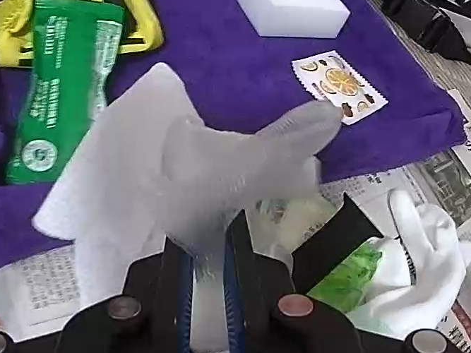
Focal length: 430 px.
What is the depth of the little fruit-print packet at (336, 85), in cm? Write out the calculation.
Physical span ≈ 6.6 cm
Endpoints: (307, 58), (369, 116)
Apparent span = √((369 - 307)² + (116 - 58)²) = 85 px
Distance = focal length · physical span / apparent span = 430 · 6.6 / 85 = 33.4 cm
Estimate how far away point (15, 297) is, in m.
0.17
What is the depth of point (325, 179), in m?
0.26
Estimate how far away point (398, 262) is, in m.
0.22
